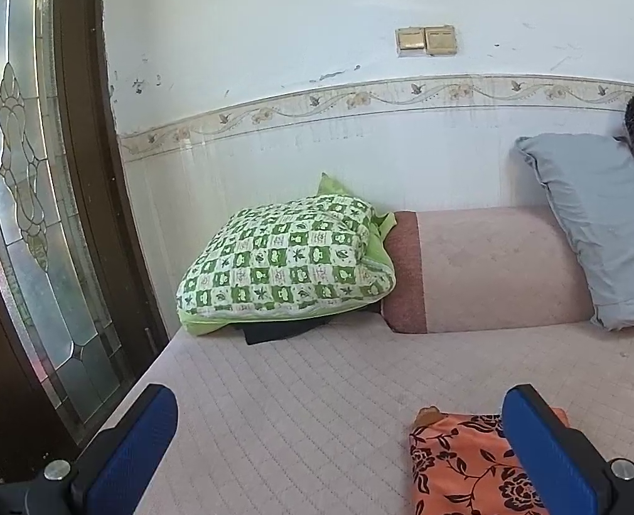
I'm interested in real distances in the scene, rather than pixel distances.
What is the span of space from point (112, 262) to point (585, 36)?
165.4cm

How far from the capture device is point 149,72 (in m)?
1.086

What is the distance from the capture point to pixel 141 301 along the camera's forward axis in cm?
126.2

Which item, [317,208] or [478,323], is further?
[317,208]

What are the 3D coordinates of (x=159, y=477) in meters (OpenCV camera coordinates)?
(-0.279, 0.374, 0.548)

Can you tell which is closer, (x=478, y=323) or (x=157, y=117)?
(x=478, y=323)

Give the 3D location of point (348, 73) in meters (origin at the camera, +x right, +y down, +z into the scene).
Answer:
(0.083, -0.522, 1.003)

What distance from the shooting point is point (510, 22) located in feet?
2.800

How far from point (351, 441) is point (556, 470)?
23.09 inches

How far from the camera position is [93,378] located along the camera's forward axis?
3.220ft

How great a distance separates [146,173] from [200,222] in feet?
0.871

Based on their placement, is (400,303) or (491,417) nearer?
(491,417)

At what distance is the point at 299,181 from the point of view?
114.2cm

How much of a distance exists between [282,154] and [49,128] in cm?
71.7

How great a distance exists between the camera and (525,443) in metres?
0.085

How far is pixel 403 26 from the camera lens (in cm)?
92.3

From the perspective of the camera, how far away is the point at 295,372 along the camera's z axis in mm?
802

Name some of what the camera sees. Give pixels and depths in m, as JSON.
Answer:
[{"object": "green checked pillow", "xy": [289, 266], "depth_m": 0.794}, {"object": "grey pillow", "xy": [615, 228], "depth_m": 0.692}, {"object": "pink quilted bed", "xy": [289, 442], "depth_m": 0.611}, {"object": "pink bolster", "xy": [483, 272], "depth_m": 0.839}]
